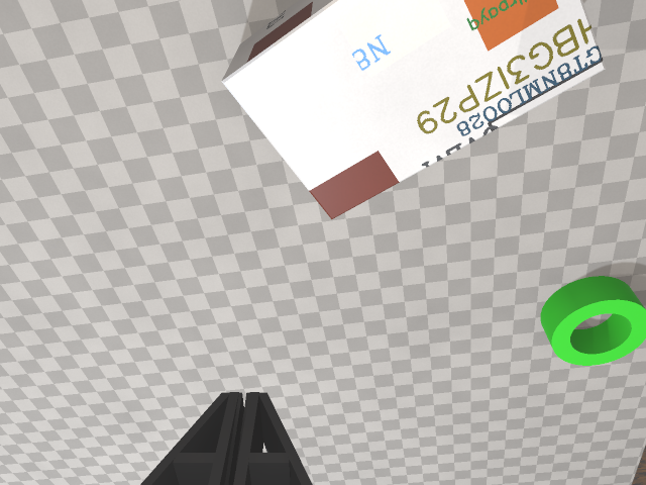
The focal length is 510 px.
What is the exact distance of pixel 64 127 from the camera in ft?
0.760

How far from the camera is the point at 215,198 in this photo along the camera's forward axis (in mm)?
253

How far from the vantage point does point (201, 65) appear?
0.703 feet

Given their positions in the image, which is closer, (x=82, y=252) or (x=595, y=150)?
(x=595, y=150)

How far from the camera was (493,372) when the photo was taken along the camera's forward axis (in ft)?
1.079

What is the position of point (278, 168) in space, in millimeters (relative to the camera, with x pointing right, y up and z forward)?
(-21, 35, 243)

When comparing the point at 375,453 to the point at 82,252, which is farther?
the point at 375,453

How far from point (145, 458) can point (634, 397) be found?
35.5cm

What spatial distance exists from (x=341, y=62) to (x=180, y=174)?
0.364 feet

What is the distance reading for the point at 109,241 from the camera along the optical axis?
270 mm

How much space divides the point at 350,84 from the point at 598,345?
0.223m

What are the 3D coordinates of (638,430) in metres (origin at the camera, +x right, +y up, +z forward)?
(0.226, -0.135, 0.365)

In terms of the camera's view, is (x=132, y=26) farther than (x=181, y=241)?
No

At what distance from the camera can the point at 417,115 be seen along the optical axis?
0.585ft

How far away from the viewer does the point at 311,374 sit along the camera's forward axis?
1.090 ft

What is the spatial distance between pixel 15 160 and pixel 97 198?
39 millimetres

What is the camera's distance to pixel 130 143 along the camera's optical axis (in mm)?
236

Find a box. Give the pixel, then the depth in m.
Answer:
(402, 82), 0.171 m
